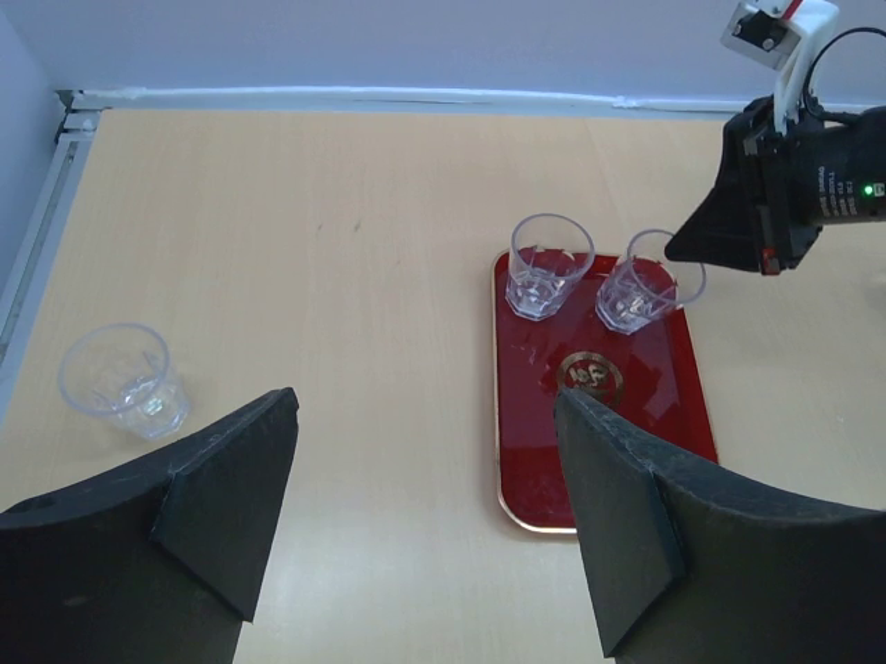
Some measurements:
Prompt: Sweeping sideways from the photo's centre, which direction gets you to the gold emblem before you hit the edge, left or right?
Response: right

Prompt: Were the gold emblem exchanged with an item placed at the very middle of the picture, in which direction, left or right, would the item be carried?
Response: right

Prompt: Tapping the dark red rectangular tray at pixel 641,374 on its left edge sends it which way, toward the centre or away from the centre of the image?
Response: away from the centre

